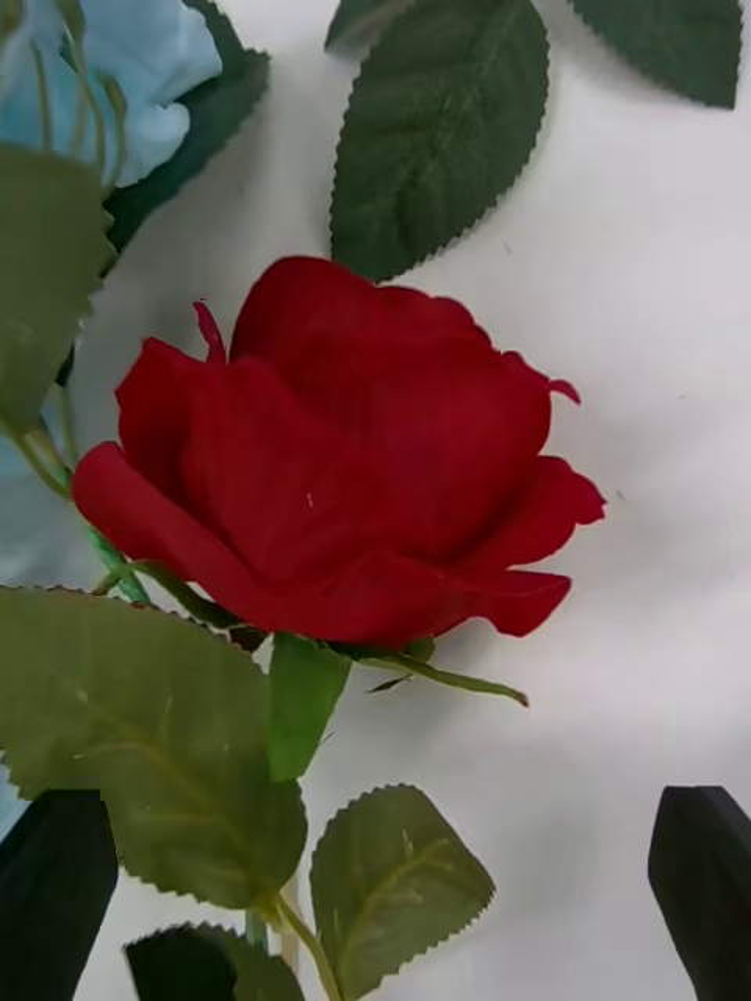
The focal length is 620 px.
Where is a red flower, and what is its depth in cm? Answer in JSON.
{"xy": [340, 454], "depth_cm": 9.0}
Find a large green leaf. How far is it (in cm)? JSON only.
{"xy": [176, 739], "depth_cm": 10.6}
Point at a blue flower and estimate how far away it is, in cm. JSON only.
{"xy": [152, 53], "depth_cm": 14.0}
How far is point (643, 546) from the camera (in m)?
0.141
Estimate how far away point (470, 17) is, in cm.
13.6
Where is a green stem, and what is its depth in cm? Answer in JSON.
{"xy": [496, 690], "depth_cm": 14.7}
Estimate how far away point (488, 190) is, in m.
0.144
